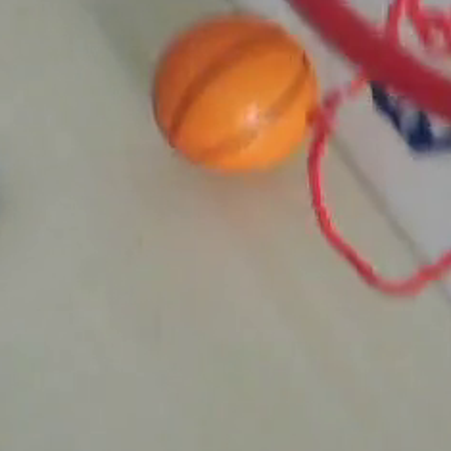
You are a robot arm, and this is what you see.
- How much jaw opening does the orange ball at (237, 79) require?
- 58 mm
- I'd like the distance from the camera to the orange ball at (237, 79).
- 323 mm
